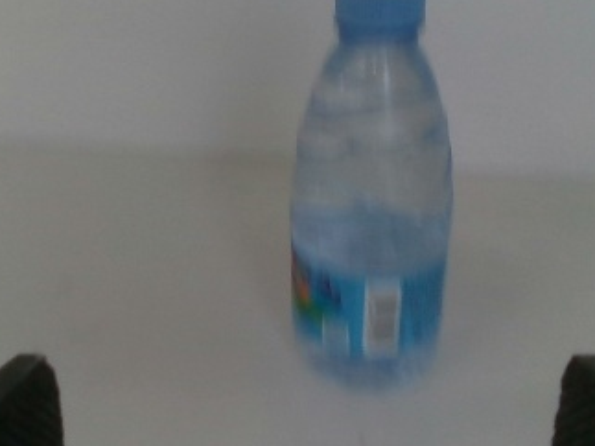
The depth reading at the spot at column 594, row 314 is sixteen inches.
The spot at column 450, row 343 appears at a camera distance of sixteen inches.
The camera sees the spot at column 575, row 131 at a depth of twenty inches.
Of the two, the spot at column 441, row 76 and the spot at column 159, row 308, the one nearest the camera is the spot at column 159, row 308.
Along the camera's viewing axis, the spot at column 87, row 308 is sixteen inches out.
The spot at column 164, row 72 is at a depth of twenty inches.
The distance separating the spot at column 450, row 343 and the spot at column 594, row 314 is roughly three inches.
